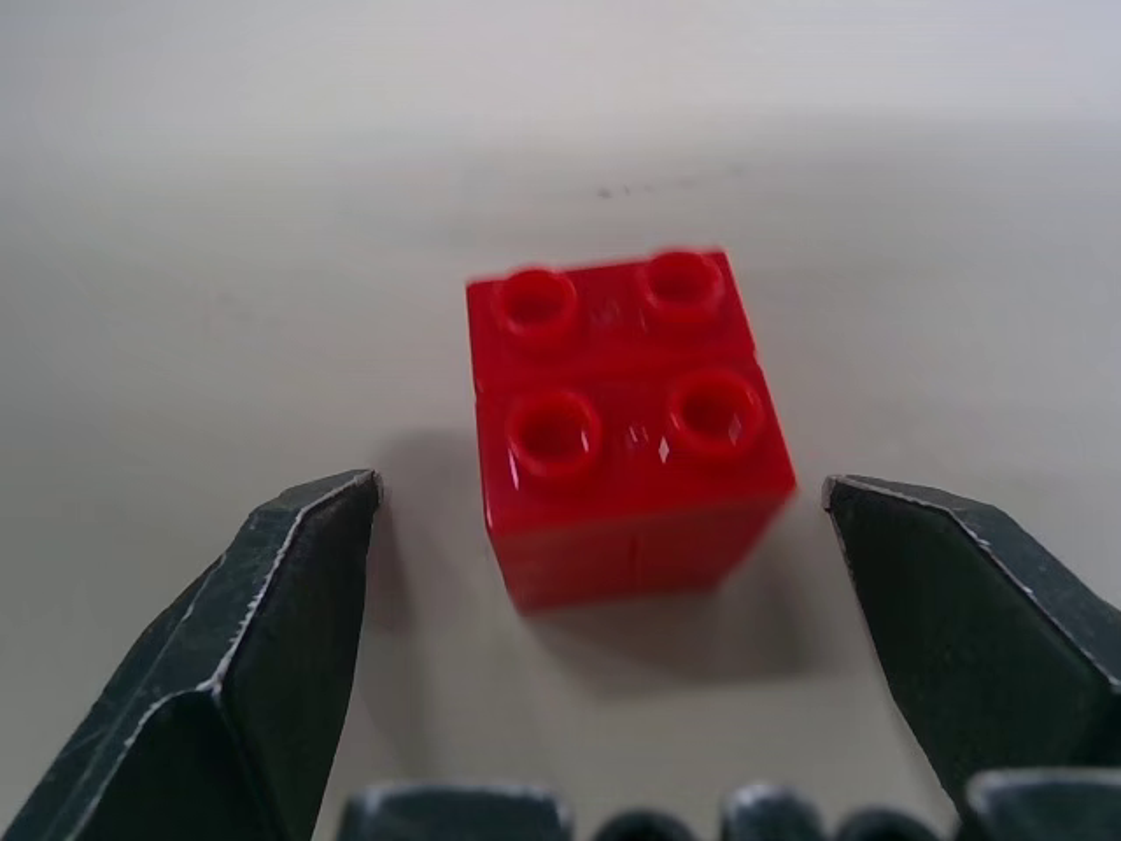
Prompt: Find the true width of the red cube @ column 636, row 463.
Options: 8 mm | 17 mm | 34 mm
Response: 34 mm

